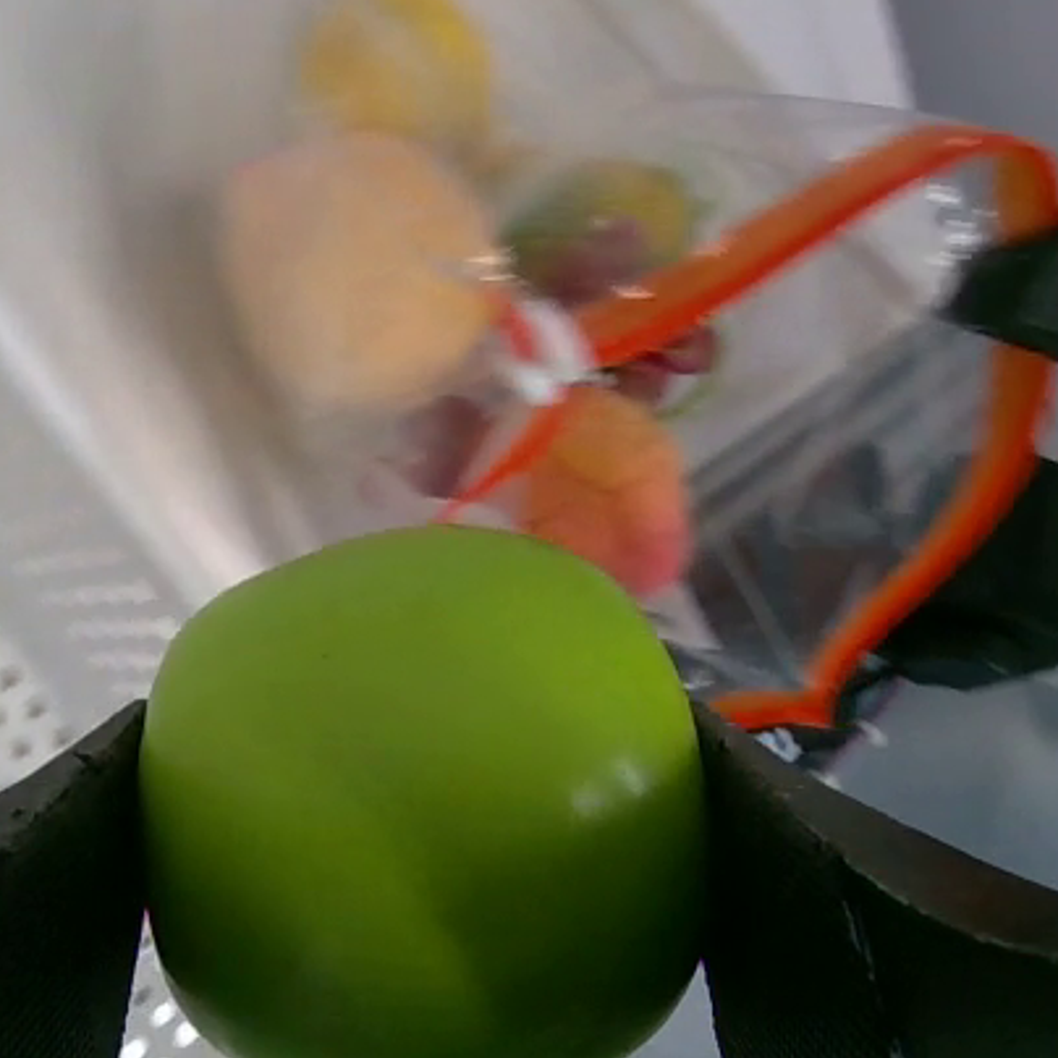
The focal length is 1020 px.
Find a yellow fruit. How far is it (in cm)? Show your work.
Pixel: (394, 61)
Edge pixels: (309, 34), (491, 71)
Size in pixels = sqrt((491 - 309)**2 + (71 - 34)**2) = 186 px
True size ~ 6.8 cm
Depth = focal length * true size / size in pixels = 1020 * 6.8 / 186 = 37.3 cm
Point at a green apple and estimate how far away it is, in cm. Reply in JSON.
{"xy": [422, 805], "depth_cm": 10.0}
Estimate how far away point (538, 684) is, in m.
0.106
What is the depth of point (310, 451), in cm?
34.4
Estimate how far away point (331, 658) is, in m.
0.107
